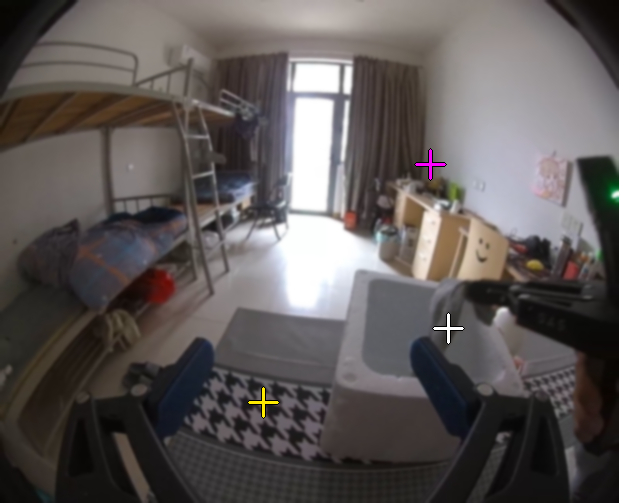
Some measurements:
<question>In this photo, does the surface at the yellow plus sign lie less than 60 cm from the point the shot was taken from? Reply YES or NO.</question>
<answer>YES.</answer>
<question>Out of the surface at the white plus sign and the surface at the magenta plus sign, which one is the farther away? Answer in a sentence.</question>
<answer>Seen from the camera, of the surface at the white plus sign and the surface at the magenta plus sign the further one is the surface at the magenta plus sign.</answer>
